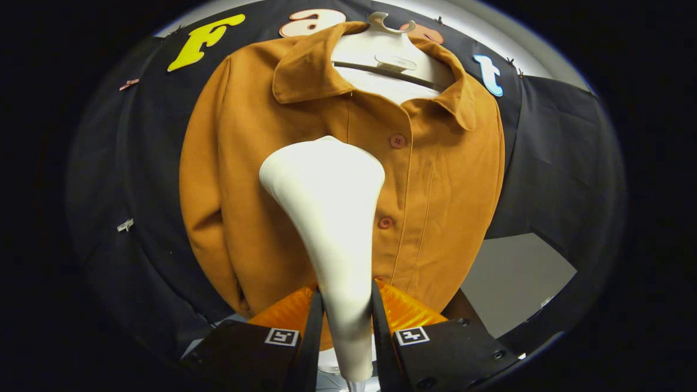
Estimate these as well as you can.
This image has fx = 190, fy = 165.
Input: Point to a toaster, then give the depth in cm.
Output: This photo doesn't show any toaster.
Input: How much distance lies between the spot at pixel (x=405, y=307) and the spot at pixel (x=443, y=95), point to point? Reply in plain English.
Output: Estimated: 21.6 cm.
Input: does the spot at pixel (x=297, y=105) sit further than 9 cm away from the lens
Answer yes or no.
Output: yes
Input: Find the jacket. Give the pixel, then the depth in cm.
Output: (x=249, y=176), 15.6 cm
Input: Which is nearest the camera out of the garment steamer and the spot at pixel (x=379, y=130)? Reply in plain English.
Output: It's the garment steamer.
